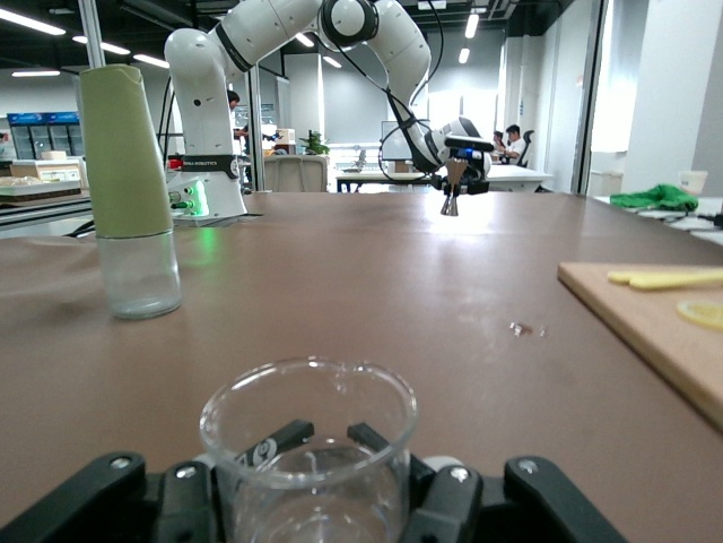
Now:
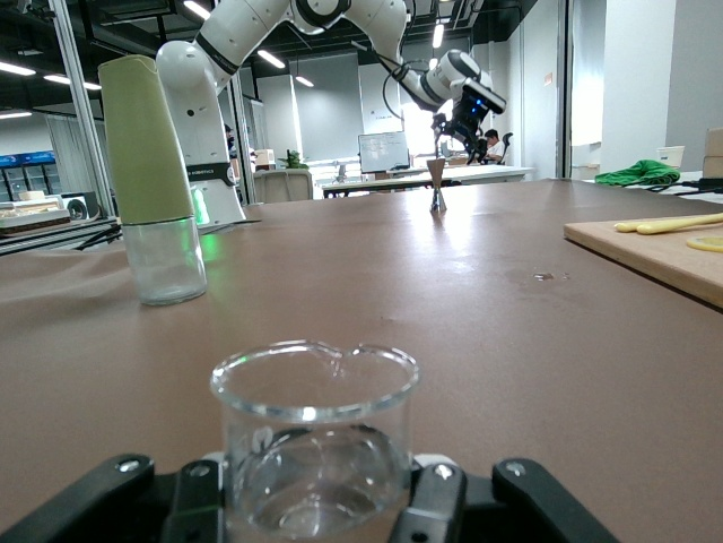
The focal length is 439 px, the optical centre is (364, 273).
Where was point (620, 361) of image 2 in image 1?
[567, 464]
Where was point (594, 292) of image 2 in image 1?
[567, 359]
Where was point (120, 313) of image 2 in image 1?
[88, 326]
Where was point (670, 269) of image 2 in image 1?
[649, 345]
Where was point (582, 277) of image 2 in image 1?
[560, 336]
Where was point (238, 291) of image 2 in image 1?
[212, 310]
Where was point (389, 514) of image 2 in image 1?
on the gripper
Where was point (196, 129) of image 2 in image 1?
[202, 119]
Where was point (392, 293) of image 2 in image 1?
[361, 333]
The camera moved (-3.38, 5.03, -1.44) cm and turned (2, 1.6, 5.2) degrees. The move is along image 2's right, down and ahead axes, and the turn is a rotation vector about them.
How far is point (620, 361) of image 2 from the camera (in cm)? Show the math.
In image 1: (567, 464)
Lens distortion: small
With the camera's turn undone = (567, 464) rotated by (-2, -1.6, -5.2) degrees = (572, 461)
Parallax in y = 461 − 361 = 100 px
Pixels from centre = 461 − 273 = 188 px
Depth = (focal length × move down − pixels from centre × move ahead) / parallax = (439 × 5.03 − 188 × (-1.44)) / 100 = (2208.17 − (-270.72)) / 100 = 2478.89 / 100 = 24.8 cm
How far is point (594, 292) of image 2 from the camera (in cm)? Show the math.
In image 1: (567, 359)
Lens distortion: small
With the camera's turn undone = (567, 359) rotated by (-2, -1.6, -5.2) degrees = (561, 356)
Parallax in y = 356 − 292 = 64 px
Pixels from centre = 356 − 273 = 83 px
Depth = (focal length × move down − pixels from centre × move ahead) / parallax = (439 × 5.03 − 83 × (-1.44)) / 64 = (2208.17 − (-119.52)) / 64 = 2327.69 / 64 = 36.4 cm
